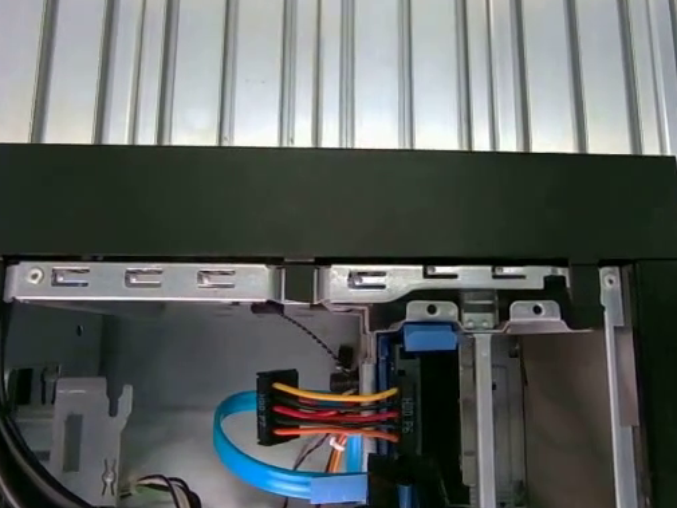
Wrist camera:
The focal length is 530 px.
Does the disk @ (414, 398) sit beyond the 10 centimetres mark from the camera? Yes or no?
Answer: yes
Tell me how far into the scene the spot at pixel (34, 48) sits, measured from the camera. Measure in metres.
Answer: Its depth is about 0.366 metres.
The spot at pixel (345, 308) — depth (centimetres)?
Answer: Close to 19.1 centimetres.
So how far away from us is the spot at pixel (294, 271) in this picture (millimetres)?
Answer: Roughly 167 millimetres from the viewpoint.
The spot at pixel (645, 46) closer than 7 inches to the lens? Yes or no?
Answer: no
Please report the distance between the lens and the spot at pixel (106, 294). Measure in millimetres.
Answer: That's 166 millimetres.
